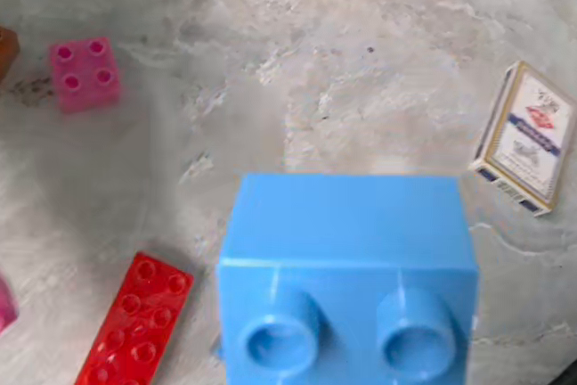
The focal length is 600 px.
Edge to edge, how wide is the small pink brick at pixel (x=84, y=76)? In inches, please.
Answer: Approximately 1.4 inches.
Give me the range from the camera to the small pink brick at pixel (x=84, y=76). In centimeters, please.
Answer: Approximately 32.5 centimeters.
